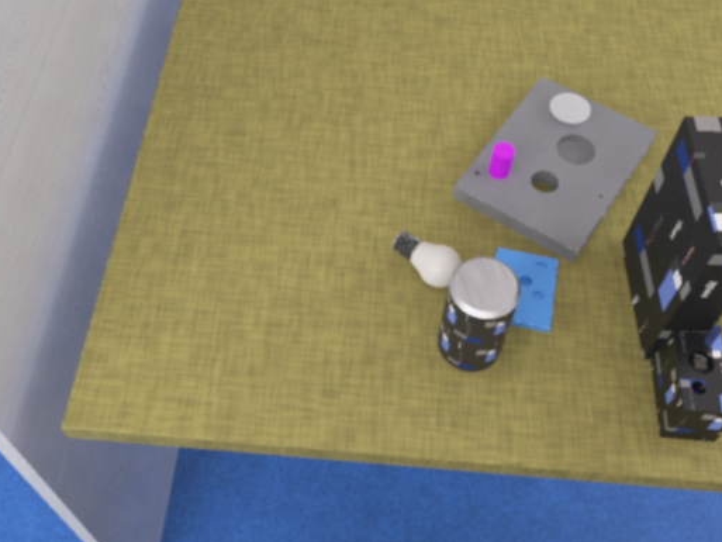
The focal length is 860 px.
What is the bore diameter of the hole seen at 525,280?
Roughly 1.3 cm.
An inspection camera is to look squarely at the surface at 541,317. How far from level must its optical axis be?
Roughly 90°.
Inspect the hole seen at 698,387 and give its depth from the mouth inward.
Roughly 1.4 cm.
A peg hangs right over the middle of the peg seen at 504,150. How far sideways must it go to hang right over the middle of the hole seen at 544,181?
Roughly 5.3 cm.
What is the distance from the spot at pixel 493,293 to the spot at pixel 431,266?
Roughly 12.4 cm.
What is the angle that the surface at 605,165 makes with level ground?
Roughly 0°.
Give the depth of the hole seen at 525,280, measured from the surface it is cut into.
Roughly 0.7 cm.
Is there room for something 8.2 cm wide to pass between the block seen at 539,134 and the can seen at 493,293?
Yes.
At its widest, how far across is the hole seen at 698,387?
Roughly 1.4 cm.
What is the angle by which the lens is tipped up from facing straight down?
Roughly 32°.
